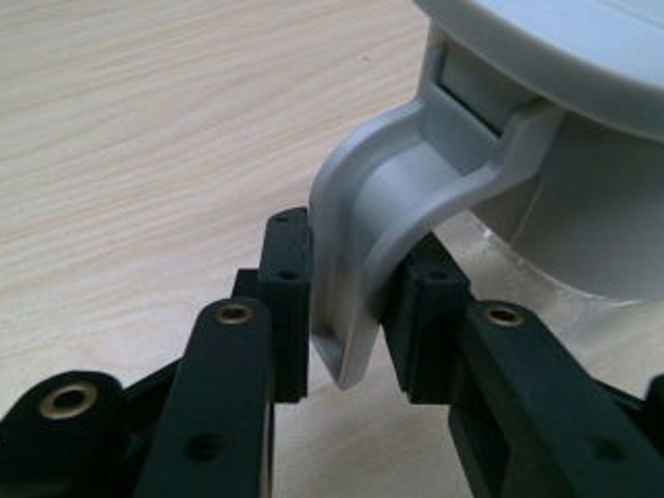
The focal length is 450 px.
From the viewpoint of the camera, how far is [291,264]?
8.7 cm

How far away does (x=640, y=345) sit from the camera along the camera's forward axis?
152 millimetres

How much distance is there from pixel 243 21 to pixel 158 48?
0.054 metres

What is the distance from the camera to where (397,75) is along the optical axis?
9.34 inches

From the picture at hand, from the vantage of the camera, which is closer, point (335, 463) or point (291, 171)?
point (335, 463)

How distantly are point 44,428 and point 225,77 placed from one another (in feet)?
0.717

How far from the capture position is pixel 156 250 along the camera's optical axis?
0.175 m

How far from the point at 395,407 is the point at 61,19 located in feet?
0.996

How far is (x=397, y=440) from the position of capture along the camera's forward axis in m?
0.136

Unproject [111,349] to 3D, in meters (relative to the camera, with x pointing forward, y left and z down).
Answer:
(0.152, 0.076, 0.035)

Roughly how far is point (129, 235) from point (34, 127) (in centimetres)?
9.4

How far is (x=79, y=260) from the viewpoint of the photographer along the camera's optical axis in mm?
173

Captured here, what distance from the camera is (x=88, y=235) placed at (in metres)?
0.179

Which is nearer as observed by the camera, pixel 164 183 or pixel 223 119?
pixel 164 183

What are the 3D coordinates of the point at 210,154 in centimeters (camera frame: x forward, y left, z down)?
(20.5, 5.6, -4.3)

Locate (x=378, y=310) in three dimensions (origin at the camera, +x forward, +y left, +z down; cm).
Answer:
(9.8, -1.0, 1.3)

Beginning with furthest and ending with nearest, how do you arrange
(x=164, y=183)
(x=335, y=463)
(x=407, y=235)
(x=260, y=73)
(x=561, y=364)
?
(x=260, y=73) > (x=164, y=183) > (x=335, y=463) > (x=407, y=235) > (x=561, y=364)

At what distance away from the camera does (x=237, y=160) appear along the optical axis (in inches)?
7.98

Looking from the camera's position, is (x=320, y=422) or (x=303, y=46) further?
(x=303, y=46)

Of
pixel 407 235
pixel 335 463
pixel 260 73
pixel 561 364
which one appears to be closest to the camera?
pixel 561 364

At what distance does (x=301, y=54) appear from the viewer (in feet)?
0.817

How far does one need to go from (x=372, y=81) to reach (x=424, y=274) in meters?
0.177

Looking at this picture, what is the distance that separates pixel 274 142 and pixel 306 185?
31 millimetres
